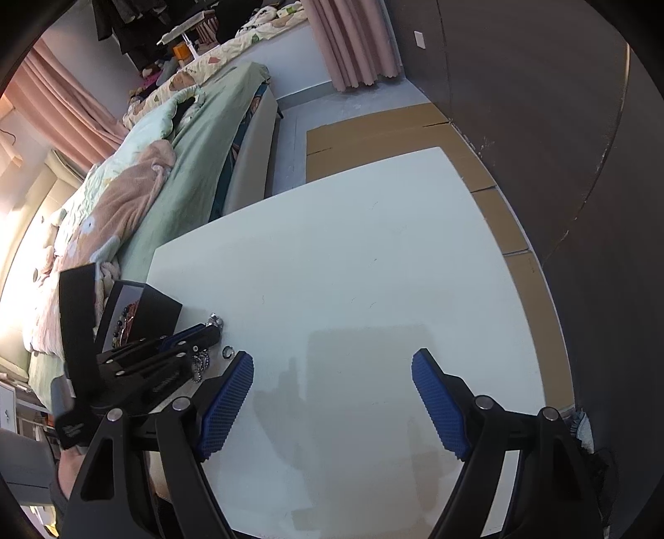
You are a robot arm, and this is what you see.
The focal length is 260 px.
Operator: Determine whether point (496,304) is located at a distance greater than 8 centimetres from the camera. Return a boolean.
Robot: True
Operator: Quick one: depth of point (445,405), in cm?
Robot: The camera is 7.8 centimetres from point (445,405).
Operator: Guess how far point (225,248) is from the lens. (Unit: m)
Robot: 0.286 metres, roughly.
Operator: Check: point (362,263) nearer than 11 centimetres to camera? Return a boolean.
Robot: False
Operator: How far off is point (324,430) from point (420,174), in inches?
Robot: 9.9 inches or so.
